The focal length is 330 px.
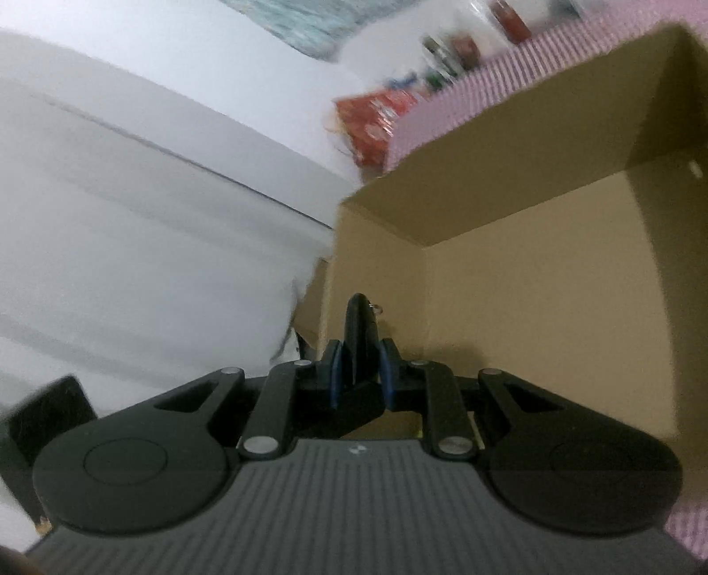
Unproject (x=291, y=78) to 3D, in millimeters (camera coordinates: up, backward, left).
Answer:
(740, -1037, 253)

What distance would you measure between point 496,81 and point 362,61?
1.126 metres

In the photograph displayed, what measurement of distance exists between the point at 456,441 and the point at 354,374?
7.1 cm

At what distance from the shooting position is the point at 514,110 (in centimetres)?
17.1

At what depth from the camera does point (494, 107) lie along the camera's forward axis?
174 mm

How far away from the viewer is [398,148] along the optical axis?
447 mm

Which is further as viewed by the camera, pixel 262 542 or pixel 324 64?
pixel 324 64

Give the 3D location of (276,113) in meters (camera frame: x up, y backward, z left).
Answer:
(0.542, -0.955, 0.274)

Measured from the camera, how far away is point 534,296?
242mm

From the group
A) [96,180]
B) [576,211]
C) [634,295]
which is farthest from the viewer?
[96,180]

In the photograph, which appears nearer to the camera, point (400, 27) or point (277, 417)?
point (277, 417)

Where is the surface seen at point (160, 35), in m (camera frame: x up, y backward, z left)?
(0.810, -0.713, 0.664)

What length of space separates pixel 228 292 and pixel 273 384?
1.137m

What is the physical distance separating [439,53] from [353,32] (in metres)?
0.356

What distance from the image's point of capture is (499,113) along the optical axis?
0.580 feet

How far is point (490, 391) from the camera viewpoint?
0.078 meters

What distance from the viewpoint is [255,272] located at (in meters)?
1.204

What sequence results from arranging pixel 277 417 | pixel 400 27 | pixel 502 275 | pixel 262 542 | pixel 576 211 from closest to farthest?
pixel 262 542 < pixel 277 417 < pixel 576 211 < pixel 502 275 < pixel 400 27

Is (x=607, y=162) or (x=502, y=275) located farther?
(x=502, y=275)

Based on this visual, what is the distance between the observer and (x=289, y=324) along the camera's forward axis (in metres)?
1.272

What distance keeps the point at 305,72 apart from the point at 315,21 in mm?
243

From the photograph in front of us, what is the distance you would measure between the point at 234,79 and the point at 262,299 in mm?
803

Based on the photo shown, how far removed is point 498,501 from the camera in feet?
0.139
